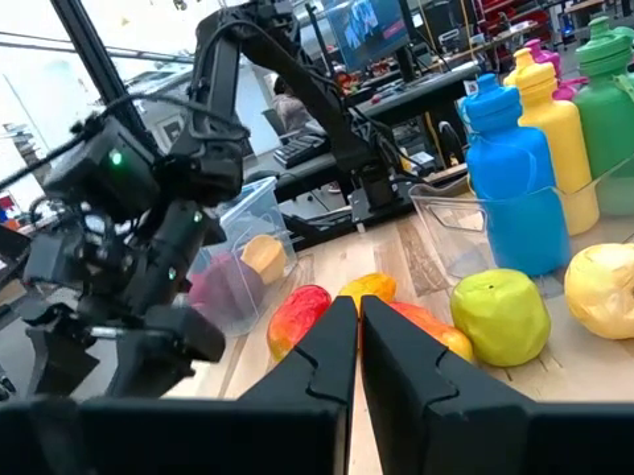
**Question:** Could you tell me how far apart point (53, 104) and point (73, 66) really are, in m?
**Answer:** 0.433 metres

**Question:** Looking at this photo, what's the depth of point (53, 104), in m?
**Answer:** 3.712 metres

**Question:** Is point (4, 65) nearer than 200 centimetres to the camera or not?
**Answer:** no

